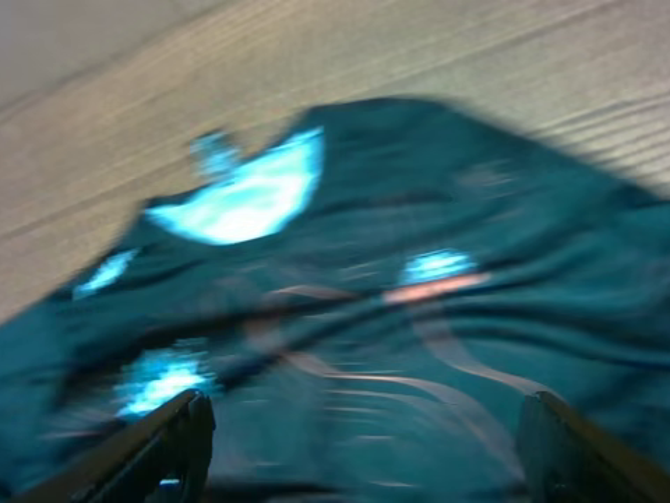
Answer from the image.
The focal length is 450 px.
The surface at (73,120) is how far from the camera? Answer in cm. 51.3 cm
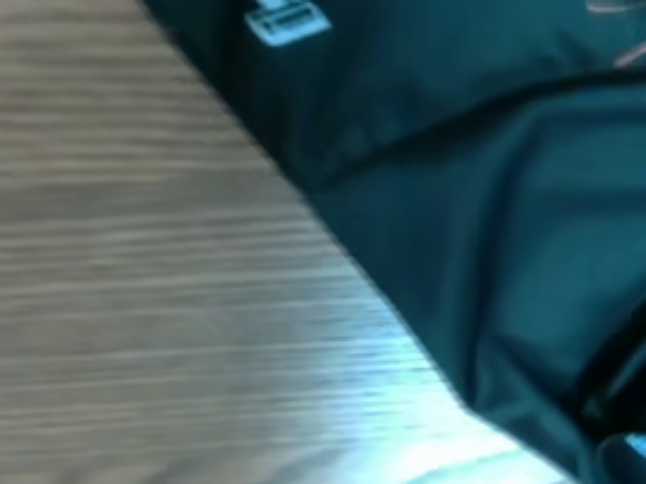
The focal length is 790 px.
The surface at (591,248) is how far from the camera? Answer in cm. 20.5 cm
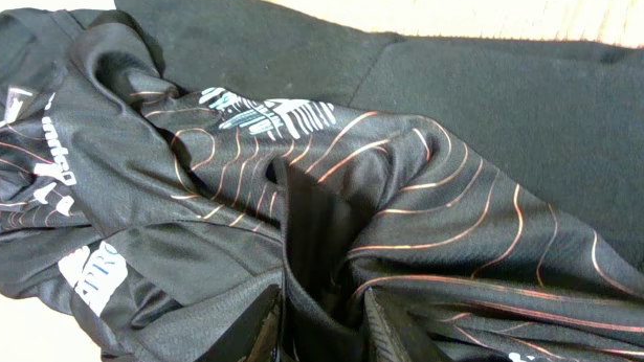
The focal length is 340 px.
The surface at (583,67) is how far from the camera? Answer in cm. 12.8 cm
